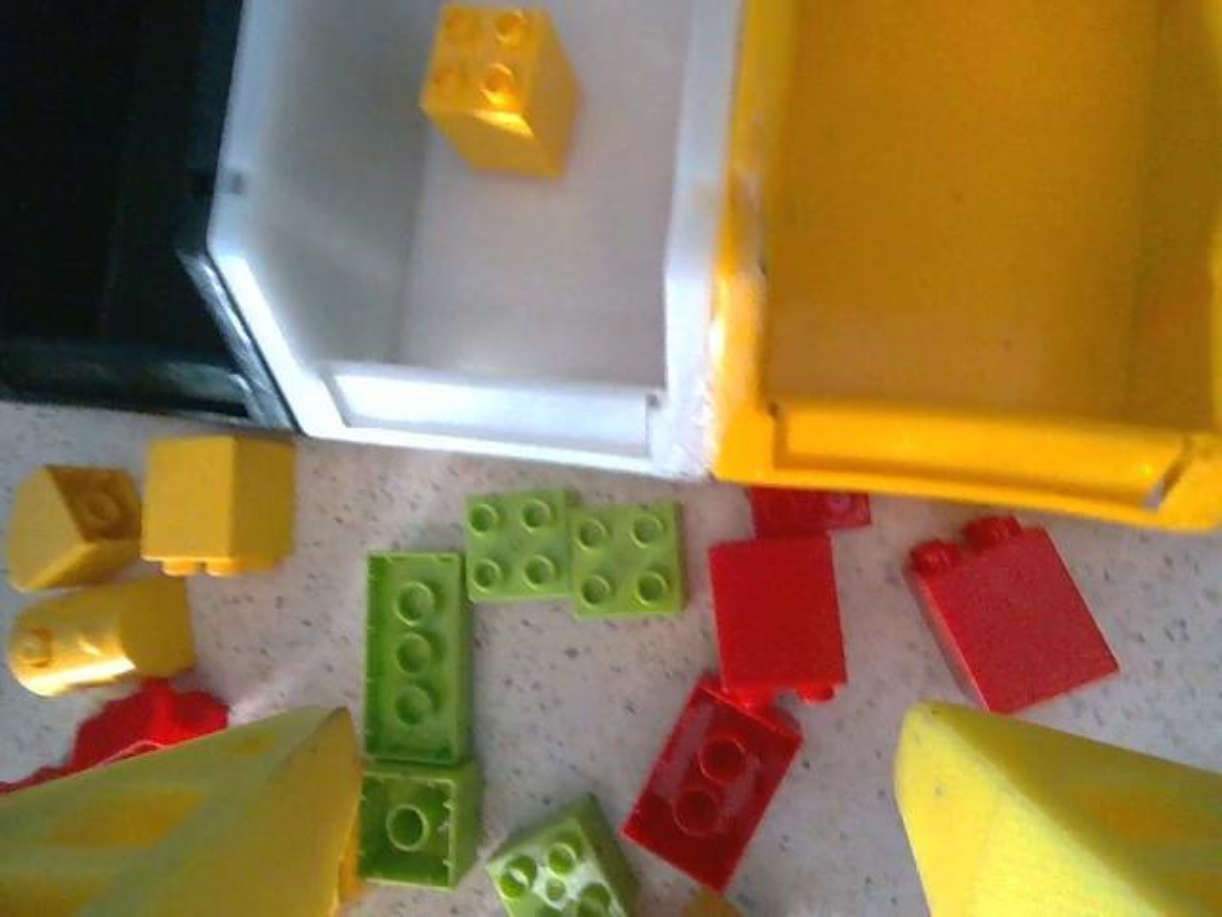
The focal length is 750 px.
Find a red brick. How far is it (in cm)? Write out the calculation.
Position in the image: (711, 780)
Endpoints: (670, 863), (750, 711)
Size in pixels = sqrt((750 - 670)^2 + (863 - 711)^2) = 172 px
True size ≈ 4.7 cm
Distance from the camera = focal length * true size / size in pixels = 750 * 4.7 / 172 = 20.5 cm
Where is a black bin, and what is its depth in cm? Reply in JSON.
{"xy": [96, 191], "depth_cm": 26.9}
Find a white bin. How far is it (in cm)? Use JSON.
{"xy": [537, 287], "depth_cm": 24.0}
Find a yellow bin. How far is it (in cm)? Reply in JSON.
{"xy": [955, 213], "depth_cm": 21.5}
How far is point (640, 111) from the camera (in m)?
0.237
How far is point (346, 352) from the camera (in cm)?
22.3
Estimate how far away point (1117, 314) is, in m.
0.202
